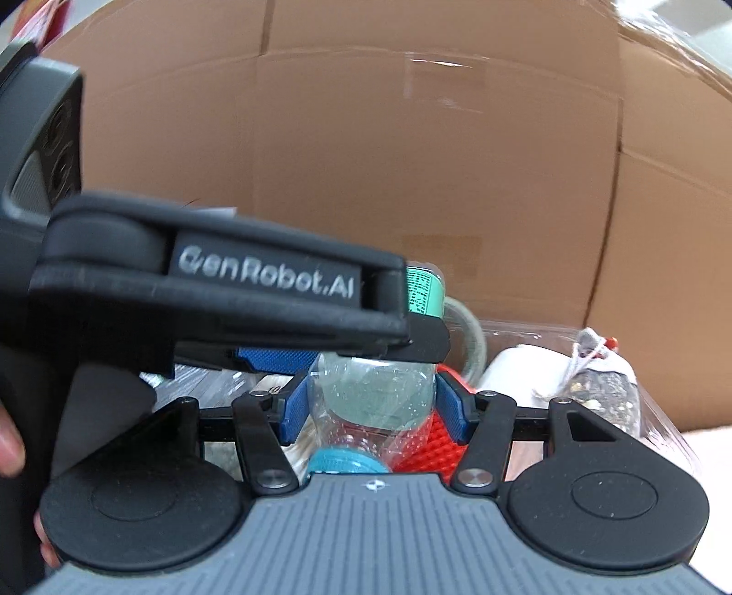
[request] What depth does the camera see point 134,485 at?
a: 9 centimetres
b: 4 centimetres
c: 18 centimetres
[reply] b
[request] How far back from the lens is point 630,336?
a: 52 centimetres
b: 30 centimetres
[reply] b
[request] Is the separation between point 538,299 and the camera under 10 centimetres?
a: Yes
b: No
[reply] b
